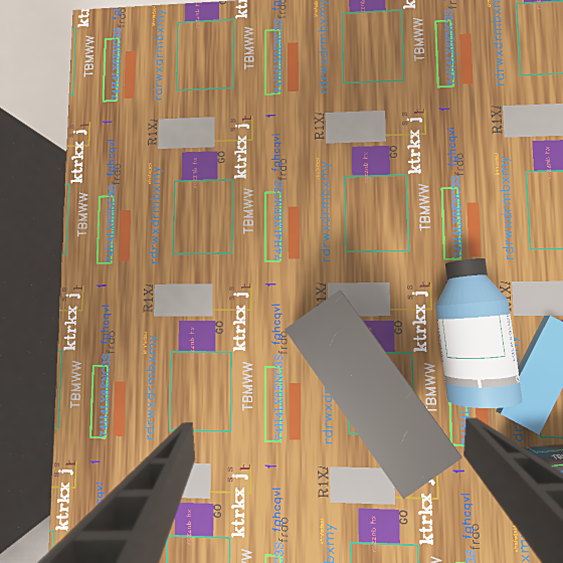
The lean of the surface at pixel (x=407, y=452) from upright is 90°.
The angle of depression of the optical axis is 84°.
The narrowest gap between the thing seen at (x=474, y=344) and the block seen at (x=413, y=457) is 1.0 inches.
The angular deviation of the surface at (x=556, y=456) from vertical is 19°.
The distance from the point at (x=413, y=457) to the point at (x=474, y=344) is 4.1 inches.
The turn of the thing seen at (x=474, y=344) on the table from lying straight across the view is 85°.
